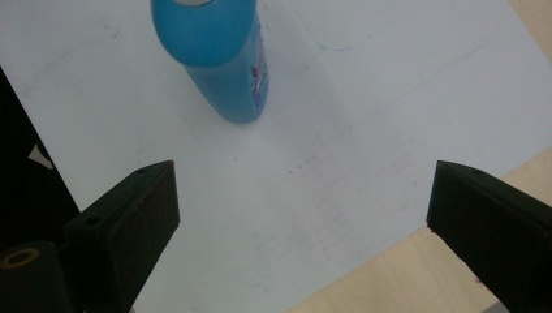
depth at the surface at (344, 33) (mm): 301
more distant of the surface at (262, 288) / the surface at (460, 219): surface at (262, 288)
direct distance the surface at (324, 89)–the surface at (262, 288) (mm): 215
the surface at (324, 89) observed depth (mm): 298
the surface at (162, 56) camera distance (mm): 300
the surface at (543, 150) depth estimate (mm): 292
